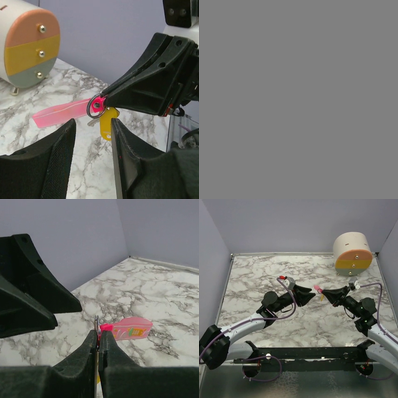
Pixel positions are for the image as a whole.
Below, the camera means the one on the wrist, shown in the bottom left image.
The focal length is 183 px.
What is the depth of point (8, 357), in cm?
57.9
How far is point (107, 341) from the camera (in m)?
0.12
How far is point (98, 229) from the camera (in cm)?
82.5
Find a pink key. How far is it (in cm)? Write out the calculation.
Position in the image: (132, 328)
Edge pixels: (125, 318), (127, 339)
Apparent size = sqrt((127 - 125)^2 + (339 - 318)^2) = 21 px
Physical size: about 2.2 cm
Distance = focal length * physical size / apparent size = 183 * 2.2 / 21 = 19.2 cm
